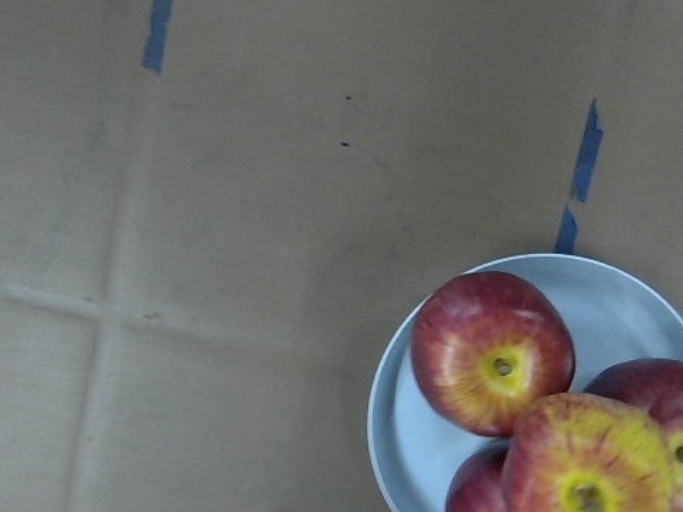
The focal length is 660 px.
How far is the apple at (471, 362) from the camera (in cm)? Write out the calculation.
Actual size ≈ 7.2 cm
Edge pixels: (428, 399), (548, 300)
Size in pixels = √((548 − 428)² + (399 − 300)²) = 156 px
Distance from the camera = focal length × actual size / size in pixels = 660 × 7.2 / 156 = 30.5 cm
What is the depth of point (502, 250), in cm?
35.5
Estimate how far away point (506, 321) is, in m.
0.29
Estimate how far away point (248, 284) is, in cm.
35.9
